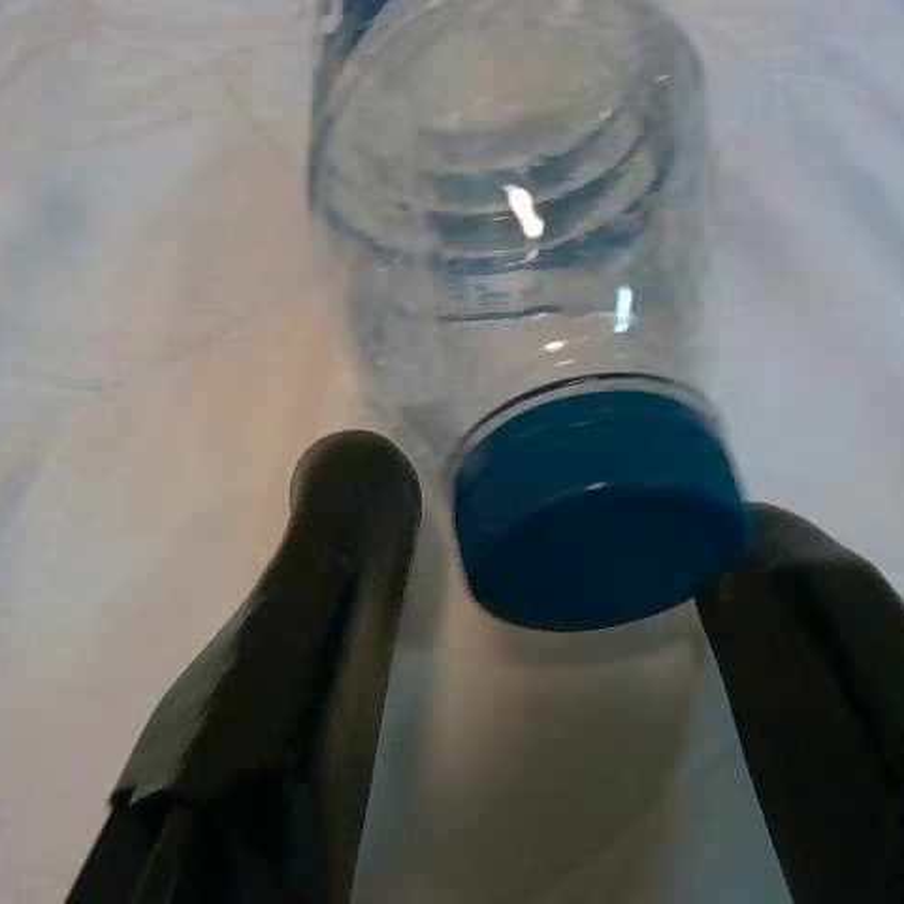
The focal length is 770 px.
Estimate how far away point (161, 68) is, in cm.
19.2
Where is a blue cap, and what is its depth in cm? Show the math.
Location: (599, 507)
Opposite edges: (460, 546), (731, 472)
Span in the image = √((731 − 460)² + (546 − 472)²) = 281 px
Physical span ≈ 2.9 cm
Distance from the camera = focal length × physical span ÷ span in the image = 770 × 2.9 ÷ 281 = 7.9 cm
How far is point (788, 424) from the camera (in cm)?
12.4
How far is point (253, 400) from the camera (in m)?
0.135
